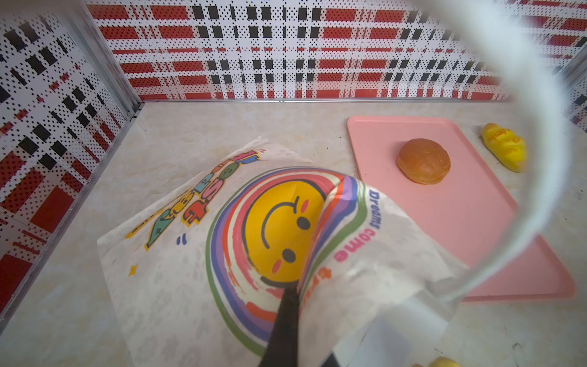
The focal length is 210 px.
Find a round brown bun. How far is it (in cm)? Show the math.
Pixel: (422, 159)
Edge pixels: (409, 178), (438, 143)
Span in the image = √((438 − 409)² + (178 − 143)²) = 45 px
Physical span ≈ 8.5 cm
Distance = focal length × physical span ÷ span in the image = 210 × 8.5 ÷ 45 = 39.7 cm
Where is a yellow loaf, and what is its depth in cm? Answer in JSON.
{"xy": [504, 143], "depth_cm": 43.5}
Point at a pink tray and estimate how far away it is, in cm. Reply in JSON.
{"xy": [463, 209], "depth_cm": 36.5}
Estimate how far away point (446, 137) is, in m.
0.480
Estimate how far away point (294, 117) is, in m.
0.506
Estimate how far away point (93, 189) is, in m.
0.362
